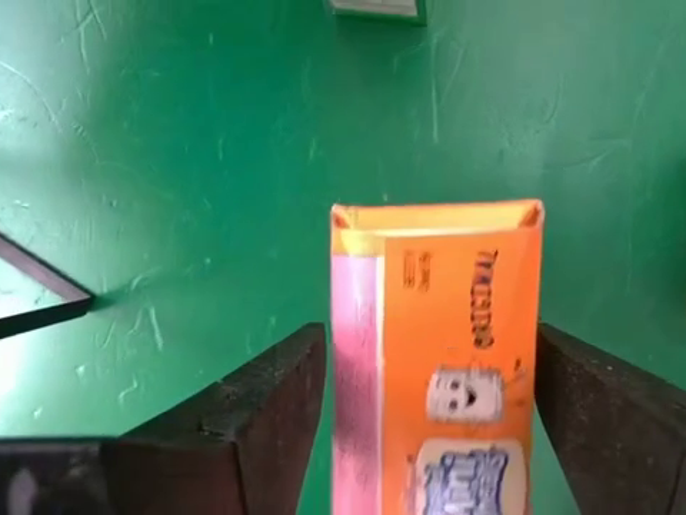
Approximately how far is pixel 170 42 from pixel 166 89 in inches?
0.85

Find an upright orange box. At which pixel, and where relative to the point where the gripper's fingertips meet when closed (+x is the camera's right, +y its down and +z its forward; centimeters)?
[446, 359], offset (-0.1, -0.1, -2.3)

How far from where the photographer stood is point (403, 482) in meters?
0.087

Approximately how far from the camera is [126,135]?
0.772 ft

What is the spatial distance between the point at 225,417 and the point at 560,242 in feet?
0.556

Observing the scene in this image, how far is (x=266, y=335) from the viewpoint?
0.228 m

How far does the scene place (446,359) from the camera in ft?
0.279

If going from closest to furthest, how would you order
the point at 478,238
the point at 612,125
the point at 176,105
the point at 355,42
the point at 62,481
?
the point at 62,481, the point at 478,238, the point at 612,125, the point at 355,42, the point at 176,105

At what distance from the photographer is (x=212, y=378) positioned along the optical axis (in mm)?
238

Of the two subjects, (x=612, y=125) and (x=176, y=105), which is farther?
(x=176, y=105)

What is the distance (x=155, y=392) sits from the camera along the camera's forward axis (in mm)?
246

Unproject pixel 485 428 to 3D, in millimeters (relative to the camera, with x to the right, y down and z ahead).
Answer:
(27, 33, 85)

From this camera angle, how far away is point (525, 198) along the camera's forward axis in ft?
0.631

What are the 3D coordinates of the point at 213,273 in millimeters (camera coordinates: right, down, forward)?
(-62, 8, 231)

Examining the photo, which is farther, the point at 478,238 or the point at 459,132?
the point at 459,132

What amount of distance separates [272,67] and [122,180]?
0.307 ft

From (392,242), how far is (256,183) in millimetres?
151

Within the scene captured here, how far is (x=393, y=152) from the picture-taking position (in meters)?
0.204
